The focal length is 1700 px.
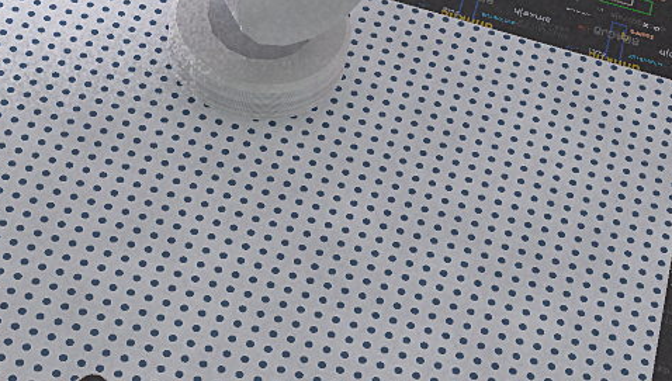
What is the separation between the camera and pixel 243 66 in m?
1.099

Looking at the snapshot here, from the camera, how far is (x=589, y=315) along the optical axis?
1.060m

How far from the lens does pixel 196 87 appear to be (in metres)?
1.111

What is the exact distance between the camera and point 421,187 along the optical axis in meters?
1.103

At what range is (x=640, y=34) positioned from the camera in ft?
6.801

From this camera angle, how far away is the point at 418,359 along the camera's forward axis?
3.361 ft

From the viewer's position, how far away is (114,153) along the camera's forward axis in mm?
1087

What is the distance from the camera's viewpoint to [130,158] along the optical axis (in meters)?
1.086

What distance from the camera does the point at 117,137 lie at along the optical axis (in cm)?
109.5
